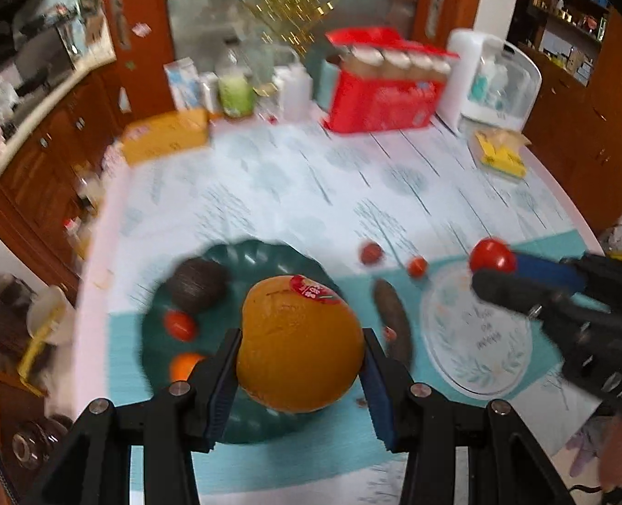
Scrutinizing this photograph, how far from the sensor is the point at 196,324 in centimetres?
29.1

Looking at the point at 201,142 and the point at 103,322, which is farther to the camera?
the point at 201,142

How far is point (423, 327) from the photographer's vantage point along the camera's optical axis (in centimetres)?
32.3

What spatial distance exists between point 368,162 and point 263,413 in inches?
17.32

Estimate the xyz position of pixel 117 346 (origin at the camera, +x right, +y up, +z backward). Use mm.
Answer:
(-238, -114, -274)

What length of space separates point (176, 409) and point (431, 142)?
668mm

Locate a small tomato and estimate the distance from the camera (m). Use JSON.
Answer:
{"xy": [180, 324], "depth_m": 0.269}

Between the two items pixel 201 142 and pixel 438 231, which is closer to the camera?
pixel 438 231

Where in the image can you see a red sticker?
[316, 291]

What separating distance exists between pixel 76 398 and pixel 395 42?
0.752 m

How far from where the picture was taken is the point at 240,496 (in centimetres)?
19.8

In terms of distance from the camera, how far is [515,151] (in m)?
0.506

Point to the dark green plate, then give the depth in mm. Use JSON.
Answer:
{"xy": [260, 252], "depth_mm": 342}

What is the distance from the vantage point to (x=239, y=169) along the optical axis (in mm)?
461

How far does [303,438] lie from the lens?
242 millimetres

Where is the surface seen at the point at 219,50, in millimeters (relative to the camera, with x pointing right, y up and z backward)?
(-180, 420, -452)

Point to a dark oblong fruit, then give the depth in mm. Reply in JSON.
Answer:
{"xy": [394, 316], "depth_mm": 299}

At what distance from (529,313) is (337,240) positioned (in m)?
0.294

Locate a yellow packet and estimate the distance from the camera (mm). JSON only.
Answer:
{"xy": [501, 153], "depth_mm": 498}

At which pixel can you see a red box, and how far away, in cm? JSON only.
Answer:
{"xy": [382, 96], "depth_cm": 46.8}

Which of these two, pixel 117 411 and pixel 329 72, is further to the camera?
pixel 329 72

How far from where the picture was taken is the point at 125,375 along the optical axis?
0.255m

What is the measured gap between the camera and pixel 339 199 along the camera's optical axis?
1.427 feet
